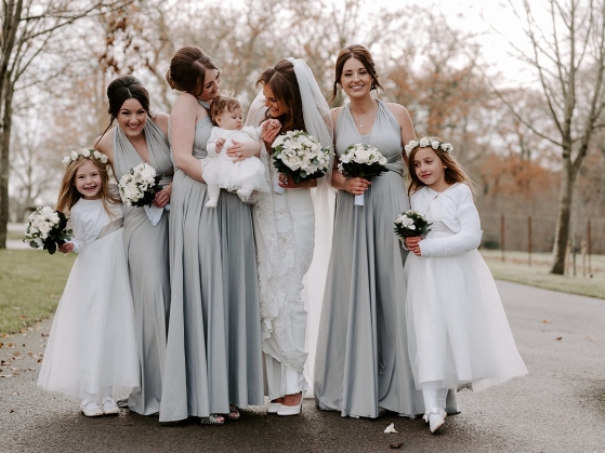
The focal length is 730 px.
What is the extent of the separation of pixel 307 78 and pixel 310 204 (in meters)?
1.01

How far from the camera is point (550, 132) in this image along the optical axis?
47.7 metres

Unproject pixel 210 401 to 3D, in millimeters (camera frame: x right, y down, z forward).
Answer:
(-679, 1294, 5355)

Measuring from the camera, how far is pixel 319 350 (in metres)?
5.98

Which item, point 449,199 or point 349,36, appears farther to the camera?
point 349,36

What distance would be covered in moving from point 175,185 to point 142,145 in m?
0.60

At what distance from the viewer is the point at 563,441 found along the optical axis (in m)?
4.96

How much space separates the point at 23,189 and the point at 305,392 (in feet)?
224

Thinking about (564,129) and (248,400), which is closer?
(248,400)

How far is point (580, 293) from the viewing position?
53.3 feet

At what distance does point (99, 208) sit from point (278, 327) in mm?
1781

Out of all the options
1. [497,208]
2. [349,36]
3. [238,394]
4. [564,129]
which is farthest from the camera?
[497,208]

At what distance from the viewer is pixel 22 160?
6574 centimetres

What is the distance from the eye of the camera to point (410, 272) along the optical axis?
18.6ft

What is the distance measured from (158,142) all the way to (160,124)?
0.19 meters

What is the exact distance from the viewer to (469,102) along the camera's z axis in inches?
1387

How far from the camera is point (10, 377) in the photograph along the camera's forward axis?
22.5 feet

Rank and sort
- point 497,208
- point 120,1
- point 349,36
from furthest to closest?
point 497,208 → point 349,36 → point 120,1

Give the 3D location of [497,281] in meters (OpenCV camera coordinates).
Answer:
(5.42, 1.54, 20.30)

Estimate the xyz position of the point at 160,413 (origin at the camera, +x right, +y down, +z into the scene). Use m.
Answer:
(-1.03, 1.36, 5.26)

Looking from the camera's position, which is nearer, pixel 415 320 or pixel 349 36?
pixel 415 320

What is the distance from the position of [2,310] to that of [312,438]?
7753mm

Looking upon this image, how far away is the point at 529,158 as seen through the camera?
50.6 metres
